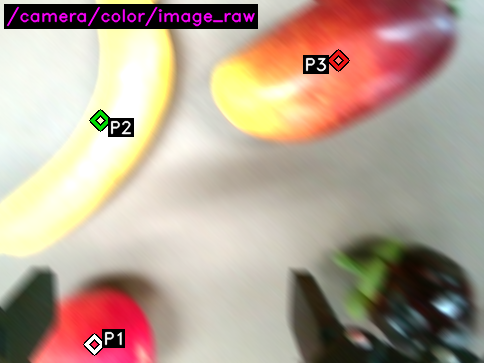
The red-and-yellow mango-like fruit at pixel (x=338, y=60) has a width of 6.0cm.
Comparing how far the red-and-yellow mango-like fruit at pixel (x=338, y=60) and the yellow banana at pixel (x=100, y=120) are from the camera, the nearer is the red-and-yellow mango-like fruit.
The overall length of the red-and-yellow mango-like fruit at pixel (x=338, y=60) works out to 11.7cm.
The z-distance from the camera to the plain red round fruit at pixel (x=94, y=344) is 22.2cm.
